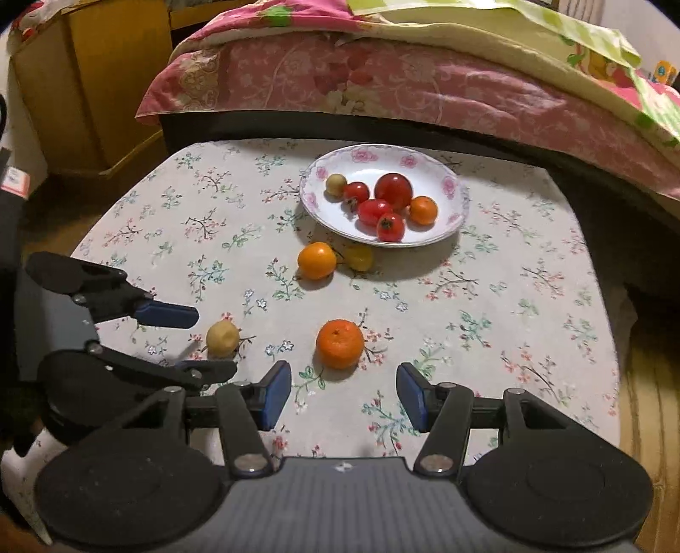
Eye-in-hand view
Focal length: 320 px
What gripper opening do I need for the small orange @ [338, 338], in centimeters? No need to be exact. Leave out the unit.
4
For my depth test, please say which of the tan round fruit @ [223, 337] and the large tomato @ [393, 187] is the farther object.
large tomato
